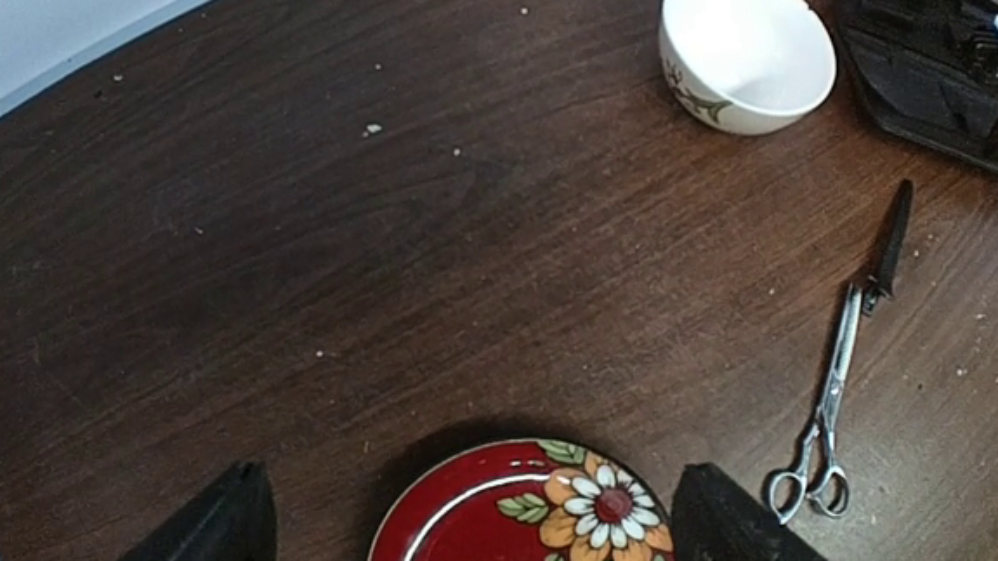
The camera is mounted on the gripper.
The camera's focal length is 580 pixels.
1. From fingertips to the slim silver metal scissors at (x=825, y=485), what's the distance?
Around 11.7 in, I'd say.
